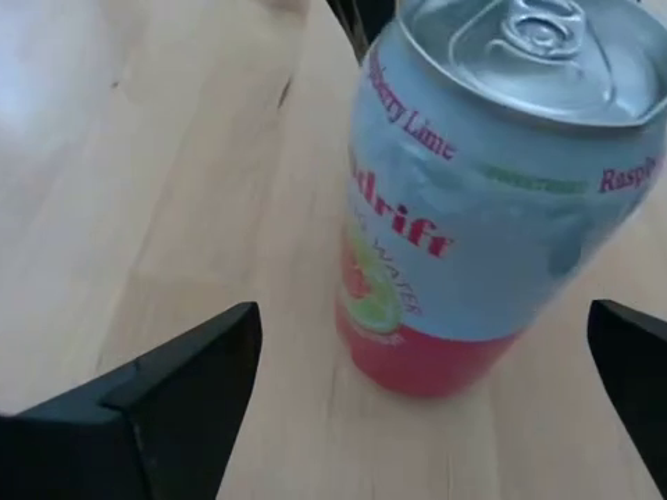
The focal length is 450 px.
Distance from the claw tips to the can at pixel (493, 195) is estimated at 3.9 centimetres.
